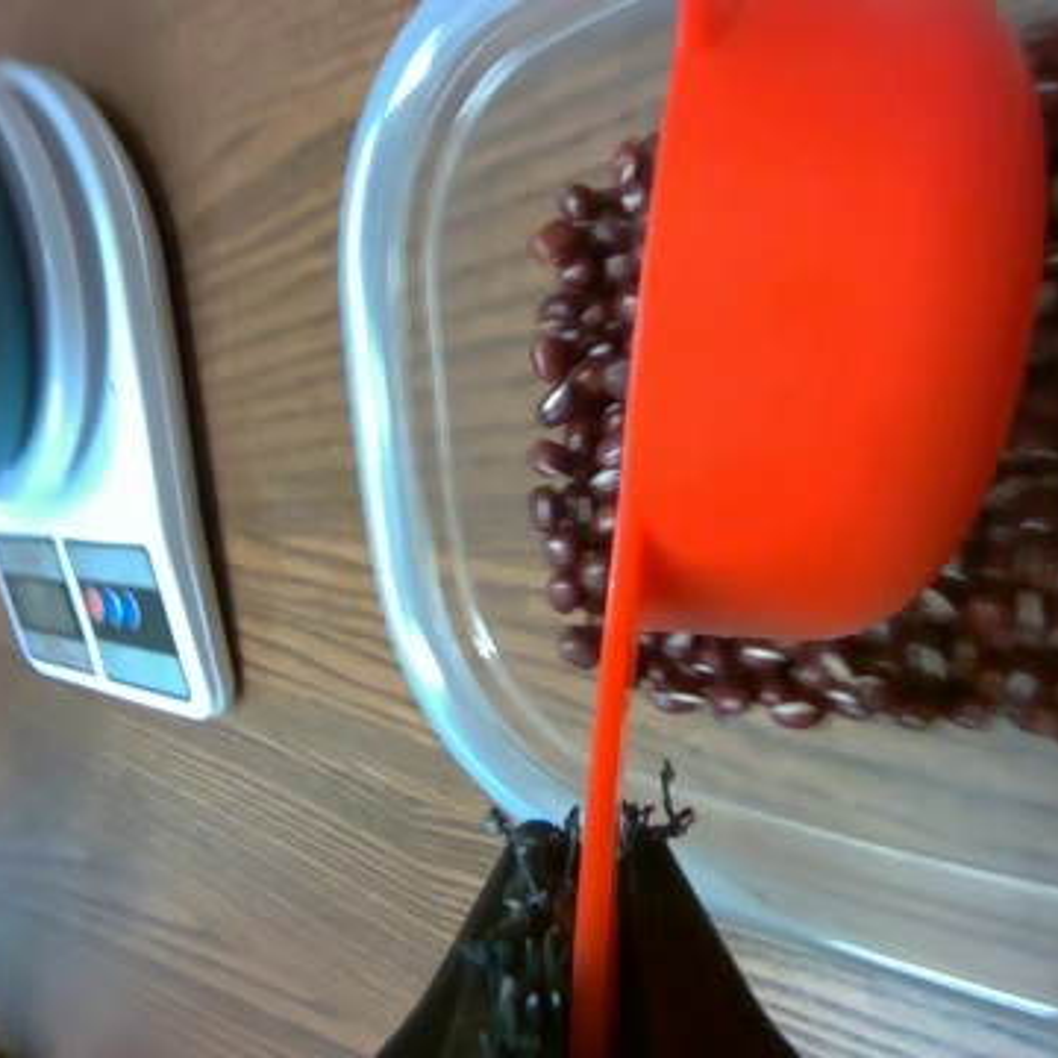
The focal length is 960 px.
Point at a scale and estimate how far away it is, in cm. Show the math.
Position in the image: (86, 512)
Edges: (18, 65), (121, 698)
Size in pixels = sqrt((121 - 18)^2 + (698 - 65)^2) = 641 px
Physical size: about 21.3 cm
Depth = focal length * physical size / size in pixels = 960 * 21.3 / 641 = 31.9 cm
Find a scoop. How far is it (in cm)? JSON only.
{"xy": [844, 245], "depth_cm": 8.7}
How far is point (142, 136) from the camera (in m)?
0.304
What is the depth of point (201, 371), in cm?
30.4
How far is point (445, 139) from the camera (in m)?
0.127
